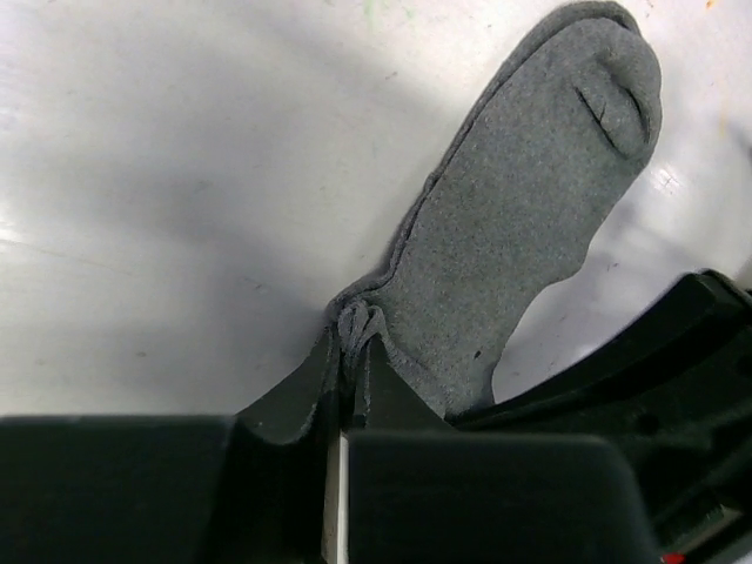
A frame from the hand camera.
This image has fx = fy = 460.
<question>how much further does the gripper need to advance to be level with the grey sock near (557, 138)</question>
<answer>76 millimeters or so.</answer>
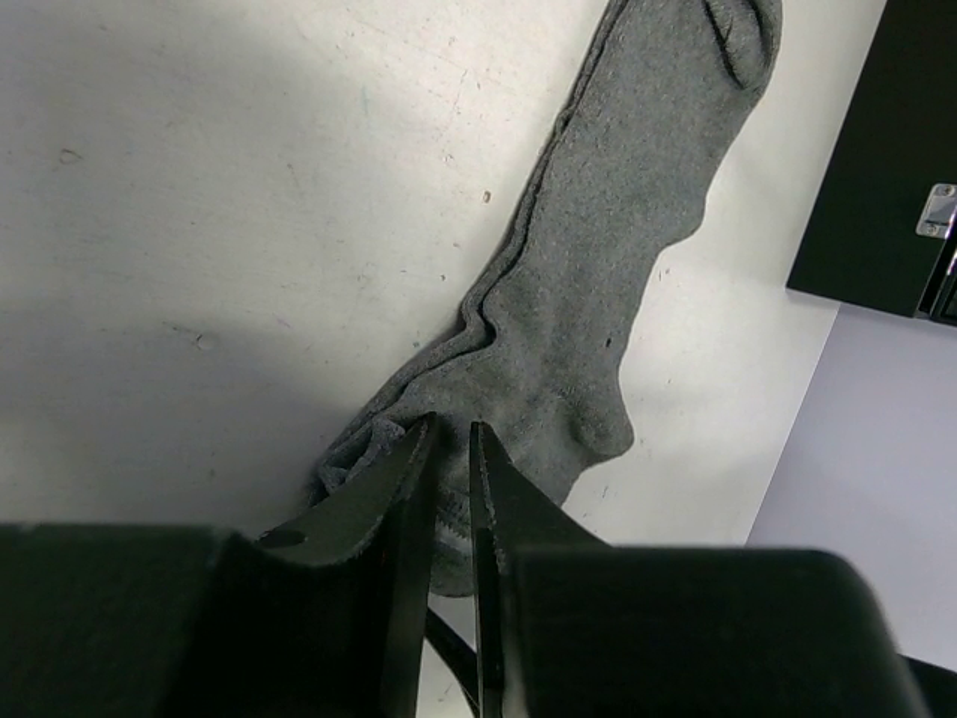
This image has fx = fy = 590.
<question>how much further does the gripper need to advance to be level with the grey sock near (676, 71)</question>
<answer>92 millimeters or so.</answer>
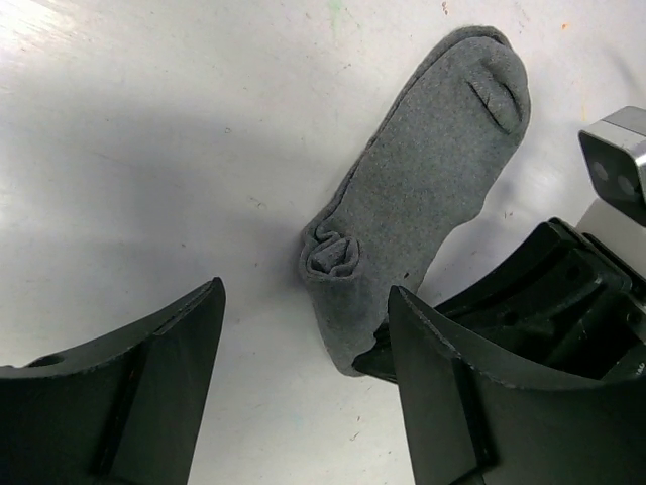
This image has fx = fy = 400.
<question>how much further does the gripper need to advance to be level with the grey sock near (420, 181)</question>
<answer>82 millimeters or so.</answer>
